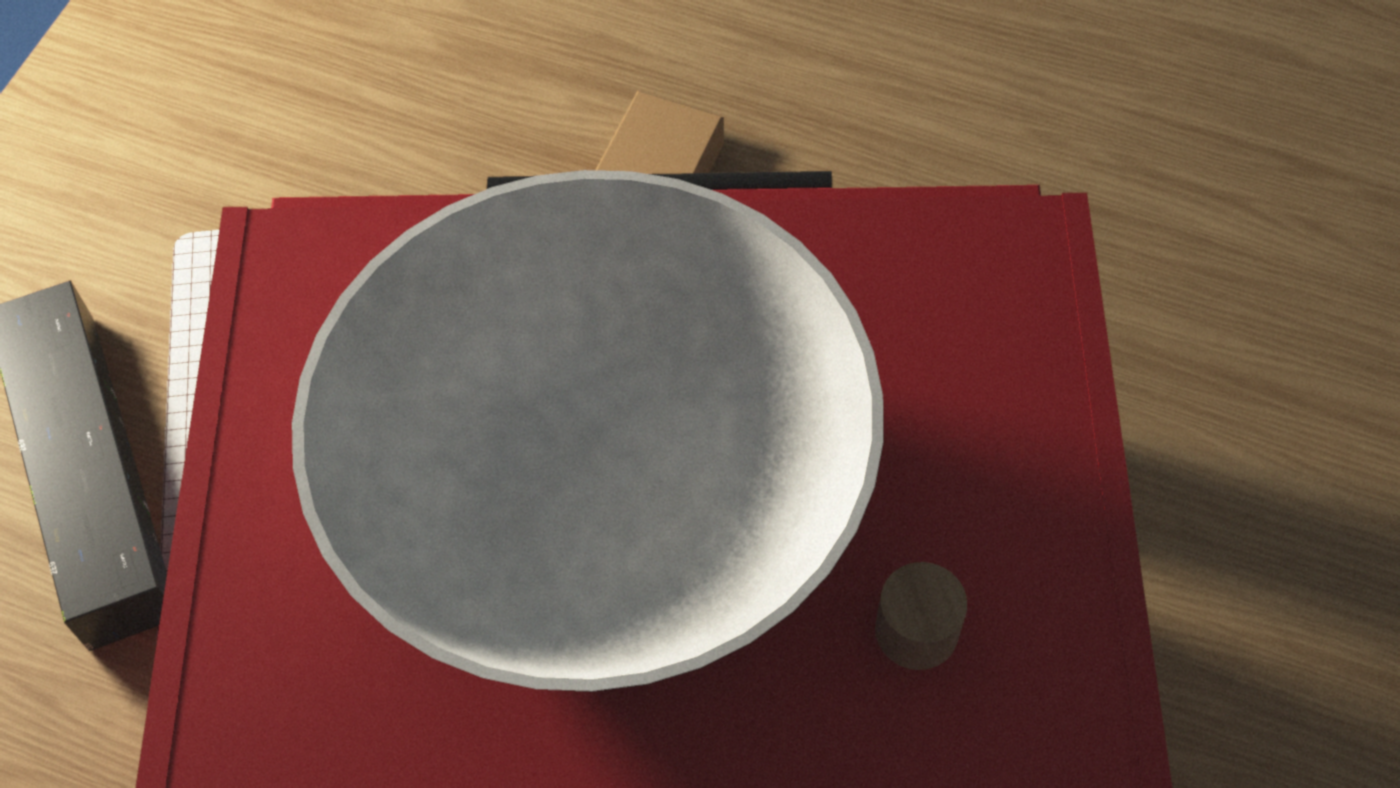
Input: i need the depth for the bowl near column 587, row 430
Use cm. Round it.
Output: 51 centimeters
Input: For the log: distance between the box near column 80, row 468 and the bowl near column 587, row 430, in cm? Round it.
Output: 38 centimeters
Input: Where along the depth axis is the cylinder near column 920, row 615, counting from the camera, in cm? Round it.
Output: 46 centimeters
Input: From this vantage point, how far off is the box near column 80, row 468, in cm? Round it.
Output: 80 centimeters
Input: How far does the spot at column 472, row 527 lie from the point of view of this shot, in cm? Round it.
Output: 49 centimeters
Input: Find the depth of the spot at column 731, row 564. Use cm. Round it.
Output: 48 centimeters
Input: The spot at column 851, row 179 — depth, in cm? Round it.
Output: 91 centimeters
